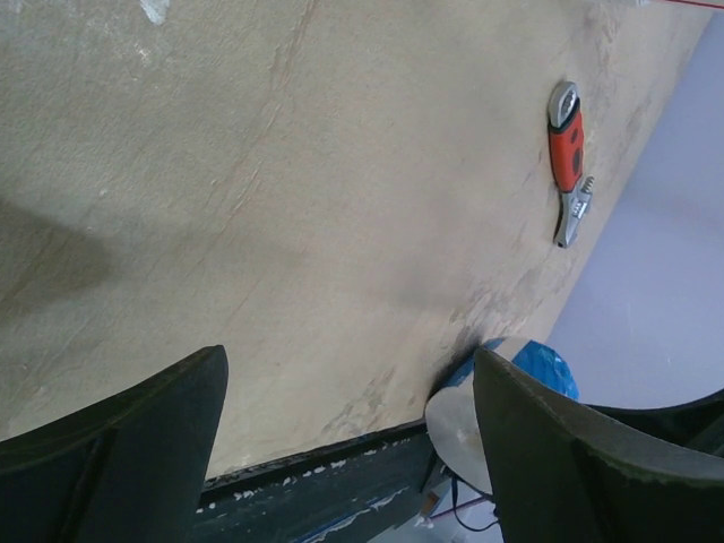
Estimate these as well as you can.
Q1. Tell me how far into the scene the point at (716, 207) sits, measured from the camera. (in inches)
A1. approximately 29.1 in

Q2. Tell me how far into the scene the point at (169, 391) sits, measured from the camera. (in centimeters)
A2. approximately 10.4 cm

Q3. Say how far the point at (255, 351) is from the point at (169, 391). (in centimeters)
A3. approximately 12.2 cm

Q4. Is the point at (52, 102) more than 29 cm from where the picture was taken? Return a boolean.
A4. false

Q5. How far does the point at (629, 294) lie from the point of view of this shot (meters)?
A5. approximately 0.782 m

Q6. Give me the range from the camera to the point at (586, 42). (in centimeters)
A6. approximately 37.7 cm

